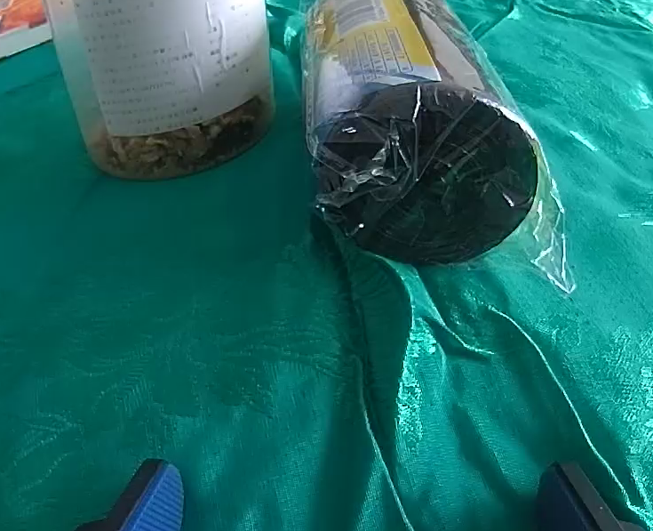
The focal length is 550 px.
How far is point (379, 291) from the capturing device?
0.148m

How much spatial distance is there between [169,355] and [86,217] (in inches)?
2.97

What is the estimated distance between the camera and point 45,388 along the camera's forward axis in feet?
0.447

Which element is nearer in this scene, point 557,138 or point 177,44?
point 177,44

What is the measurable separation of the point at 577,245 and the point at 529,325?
0.041m

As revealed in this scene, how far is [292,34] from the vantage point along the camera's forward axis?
280 mm

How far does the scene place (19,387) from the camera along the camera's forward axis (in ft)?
0.449

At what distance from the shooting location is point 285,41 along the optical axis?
27.3 cm

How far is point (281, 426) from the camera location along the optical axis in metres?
0.126

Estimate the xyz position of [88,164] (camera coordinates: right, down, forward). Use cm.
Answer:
(-9.8, -4.3, 21.0)

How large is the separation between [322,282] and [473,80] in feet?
0.227

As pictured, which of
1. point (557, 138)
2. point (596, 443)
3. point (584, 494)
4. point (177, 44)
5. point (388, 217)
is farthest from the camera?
point (557, 138)

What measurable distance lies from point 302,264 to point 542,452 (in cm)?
8.5

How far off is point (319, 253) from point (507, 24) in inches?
8.66

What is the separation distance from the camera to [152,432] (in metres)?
0.126

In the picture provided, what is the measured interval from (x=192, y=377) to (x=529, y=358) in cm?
8.7

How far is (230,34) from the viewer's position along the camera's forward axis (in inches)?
6.84

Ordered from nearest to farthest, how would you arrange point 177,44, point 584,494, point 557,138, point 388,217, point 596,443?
point 584,494 → point 596,443 → point 388,217 → point 177,44 → point 557,138

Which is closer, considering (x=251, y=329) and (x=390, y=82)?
(x=390, y=82)

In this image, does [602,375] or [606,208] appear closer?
[602,375]

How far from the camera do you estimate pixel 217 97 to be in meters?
0.184

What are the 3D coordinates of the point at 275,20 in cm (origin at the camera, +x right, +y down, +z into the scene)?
(-3.0, -14.2, 29.7)

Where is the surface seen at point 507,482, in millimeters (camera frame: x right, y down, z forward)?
(40, 48, 112)
